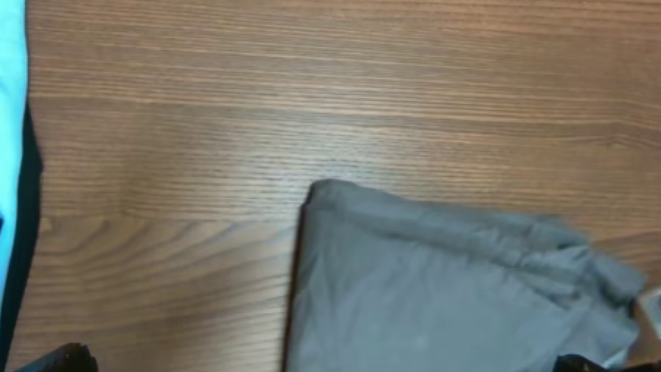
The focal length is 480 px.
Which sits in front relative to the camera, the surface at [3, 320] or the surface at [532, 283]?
the surface at [3, 320]
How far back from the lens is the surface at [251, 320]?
37 cm
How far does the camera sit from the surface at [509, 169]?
43 cm
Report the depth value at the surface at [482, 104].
43 cm
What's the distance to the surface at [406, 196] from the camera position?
40 cm
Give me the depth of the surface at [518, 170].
43 cm
